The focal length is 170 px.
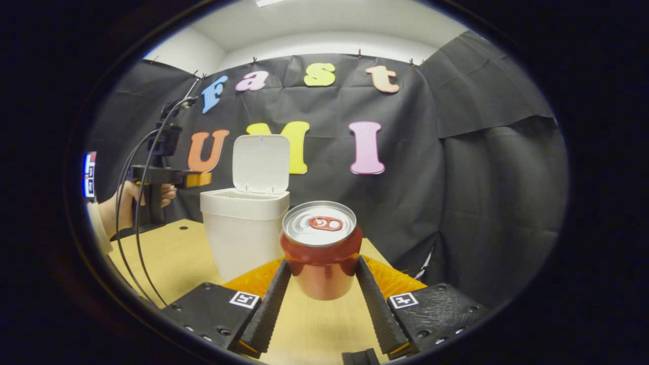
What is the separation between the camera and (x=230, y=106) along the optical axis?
30.34 inches

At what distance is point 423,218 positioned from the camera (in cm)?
73.7

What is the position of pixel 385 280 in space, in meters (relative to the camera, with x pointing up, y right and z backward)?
(-0.072, 0.040, -0.088)

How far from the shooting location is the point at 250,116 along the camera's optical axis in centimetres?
78.0

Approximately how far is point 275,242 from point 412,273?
36.32 inches

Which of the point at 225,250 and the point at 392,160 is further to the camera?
the point at 392,160

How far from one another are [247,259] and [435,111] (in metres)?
1.12

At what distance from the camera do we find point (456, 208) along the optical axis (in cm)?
60.3

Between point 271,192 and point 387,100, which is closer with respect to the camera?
point 271,192

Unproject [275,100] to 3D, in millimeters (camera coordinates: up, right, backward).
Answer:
(583, -299, -784)

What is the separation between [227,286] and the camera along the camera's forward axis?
0.07 metres

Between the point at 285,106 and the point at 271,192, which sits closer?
the point at 271,192

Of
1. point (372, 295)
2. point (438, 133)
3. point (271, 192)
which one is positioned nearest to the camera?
point (372, 295)

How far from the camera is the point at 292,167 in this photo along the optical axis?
78.2cm

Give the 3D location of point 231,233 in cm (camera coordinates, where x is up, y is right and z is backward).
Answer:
(-11.4, -20.8, -29.8)

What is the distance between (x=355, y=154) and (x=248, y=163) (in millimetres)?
492

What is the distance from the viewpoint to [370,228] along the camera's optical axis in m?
0.78

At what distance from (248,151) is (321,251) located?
1.561ft

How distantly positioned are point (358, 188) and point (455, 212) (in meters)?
0.53

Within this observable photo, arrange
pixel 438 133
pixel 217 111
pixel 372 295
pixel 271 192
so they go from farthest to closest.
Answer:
1. pixel 217 111
2. pixel 438 133
3. pixel 271 192
4. pixel 372 295

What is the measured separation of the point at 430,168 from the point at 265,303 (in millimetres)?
890

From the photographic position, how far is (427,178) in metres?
0.72

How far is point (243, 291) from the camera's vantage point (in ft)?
0.23
